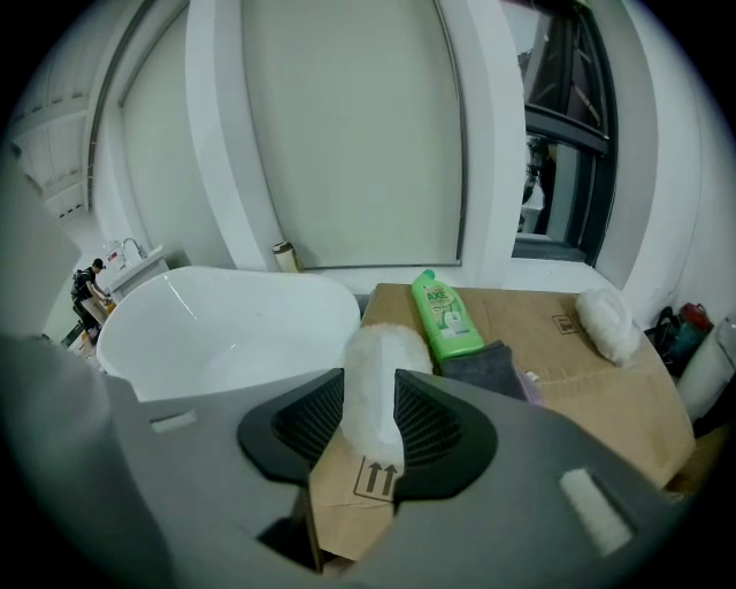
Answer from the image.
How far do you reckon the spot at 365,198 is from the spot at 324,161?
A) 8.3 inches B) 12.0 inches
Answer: A) 8.3 inches
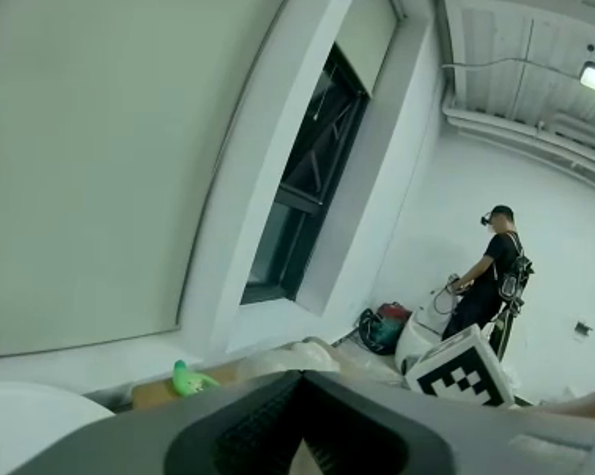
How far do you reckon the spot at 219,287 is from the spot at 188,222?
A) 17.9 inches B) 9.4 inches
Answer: B) 9.4 inches
